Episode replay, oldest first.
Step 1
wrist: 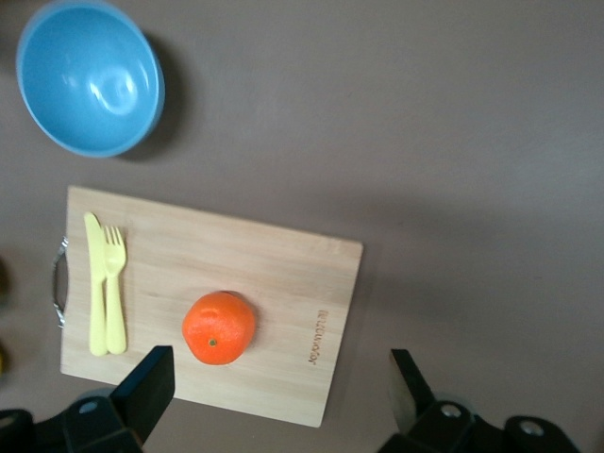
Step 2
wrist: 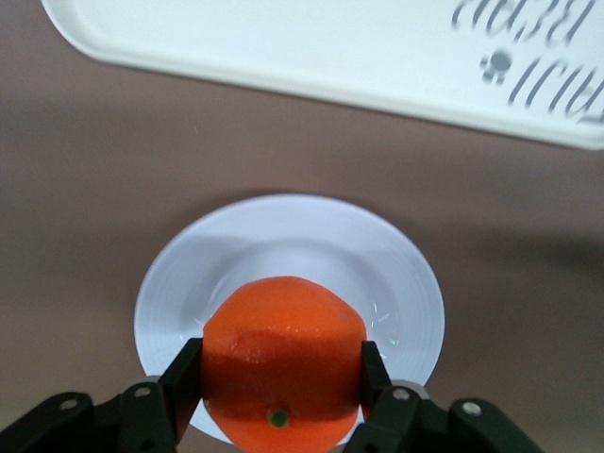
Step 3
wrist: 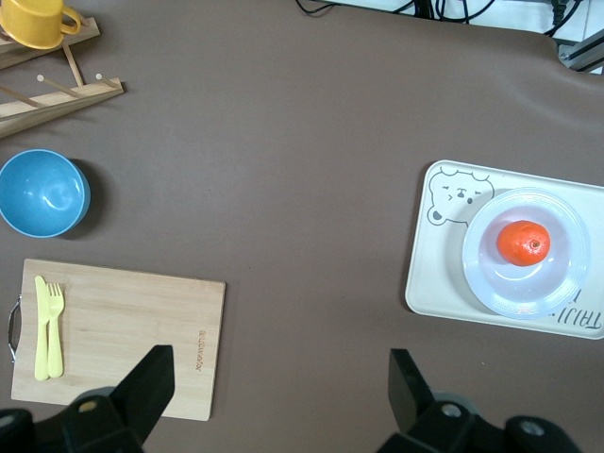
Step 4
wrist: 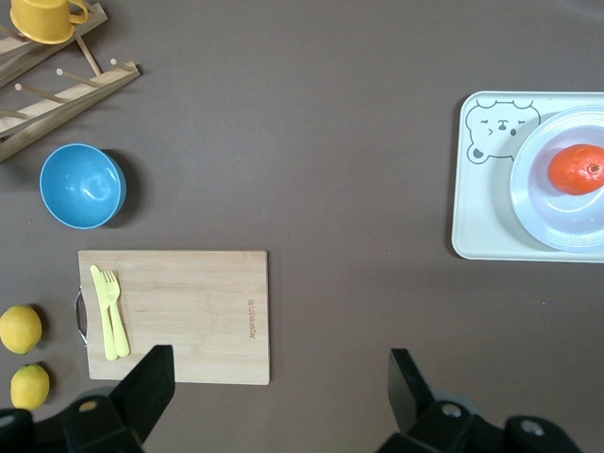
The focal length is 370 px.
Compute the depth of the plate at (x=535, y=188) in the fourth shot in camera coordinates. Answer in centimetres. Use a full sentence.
Relative to the camera, the plate at (x=535, y=188) in the fourth shot sits at a depth of 58.6 cm.
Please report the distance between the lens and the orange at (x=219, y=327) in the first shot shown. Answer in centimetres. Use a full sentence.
The camera's distance to the orange at (x=219, y=327) in the first shot shown comes out to 36.6 cm.
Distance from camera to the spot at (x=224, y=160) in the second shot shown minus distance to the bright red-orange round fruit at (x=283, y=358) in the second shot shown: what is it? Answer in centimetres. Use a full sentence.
The extra depth of the spot at (x=224, y=160) in the second shot shown over the bright red-orange round fruit at (x=283, y=358) in the second shot shown is 11.3 cm.
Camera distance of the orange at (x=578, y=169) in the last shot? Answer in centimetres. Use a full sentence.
From the lens, the orange at (x=578, y=169) in the last shot is about 53.1 cm away.
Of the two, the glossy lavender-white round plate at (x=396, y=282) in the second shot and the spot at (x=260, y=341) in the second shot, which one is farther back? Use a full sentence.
Of the glossy lavender-white round plate at (x=396, y=282) in the second shot and the spot at (x=260, y=341) in the second shot, the more remote from the camera is the glossy lavender-white round plate at (x=396, y=282) in the second shot.
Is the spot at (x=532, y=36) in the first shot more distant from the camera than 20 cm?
yep
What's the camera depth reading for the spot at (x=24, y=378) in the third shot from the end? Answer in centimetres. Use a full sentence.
The spot at (x=24, y=378) in the third shot from the end lies at roughly 29.9 cm from the camera.
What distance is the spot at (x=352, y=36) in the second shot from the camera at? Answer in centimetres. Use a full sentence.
The estimated depth of the spot at (x=352, y=36) in the second shot from the camera is 21.7 cm.
